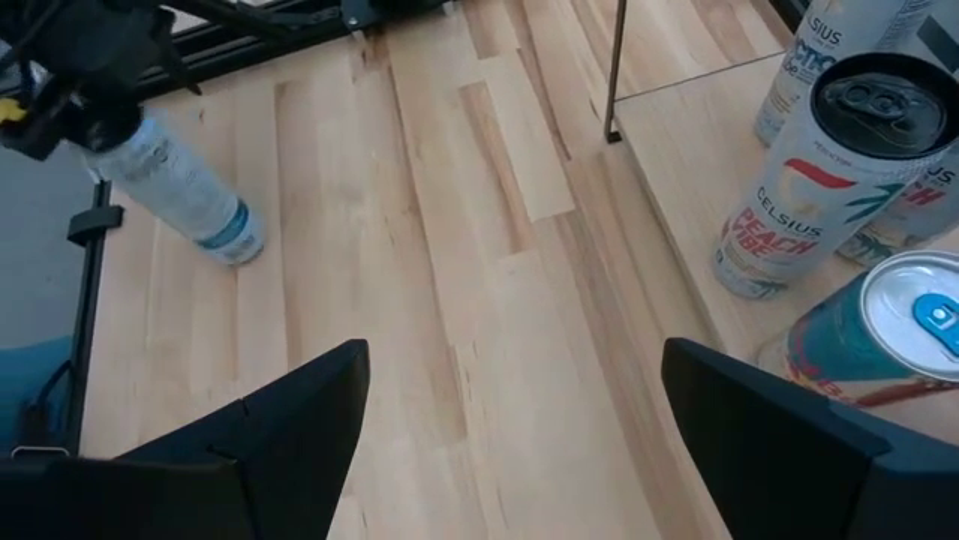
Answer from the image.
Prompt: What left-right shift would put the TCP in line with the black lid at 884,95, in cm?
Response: Estimate: 15.7 centimeters to the right.

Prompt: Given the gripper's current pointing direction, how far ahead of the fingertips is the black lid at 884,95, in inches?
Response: About 4.5 inches.

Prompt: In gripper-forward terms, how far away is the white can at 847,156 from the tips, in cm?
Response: About 10.2 centimeters along the axis.

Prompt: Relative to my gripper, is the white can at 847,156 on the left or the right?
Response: Easy: right.

